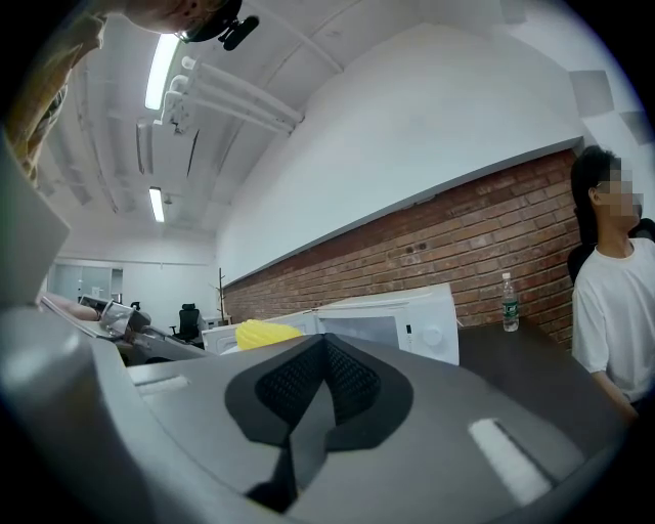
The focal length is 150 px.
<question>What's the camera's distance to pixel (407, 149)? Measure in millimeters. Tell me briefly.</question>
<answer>From where the picture was taken, pixel (407, 149) is about 651mm away.</answer>
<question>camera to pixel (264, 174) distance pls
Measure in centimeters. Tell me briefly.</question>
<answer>Pixel (264, 174) sits 173.9cm from the camera.</answer>
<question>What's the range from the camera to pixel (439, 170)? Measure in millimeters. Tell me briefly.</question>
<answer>Pixel (439, 170) has a depth from the camera of 560mm.</answer>
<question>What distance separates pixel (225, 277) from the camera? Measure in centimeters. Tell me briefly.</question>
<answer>Pixel (225, 277) has a depth from the camera of 280.9cm.</answer>
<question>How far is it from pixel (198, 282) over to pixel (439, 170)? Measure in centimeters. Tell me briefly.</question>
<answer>The distance from pixel (198, 282) to pixel (439, 170) is 477.1cm.</answer>
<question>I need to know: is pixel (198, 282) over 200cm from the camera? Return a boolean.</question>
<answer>True</answer>
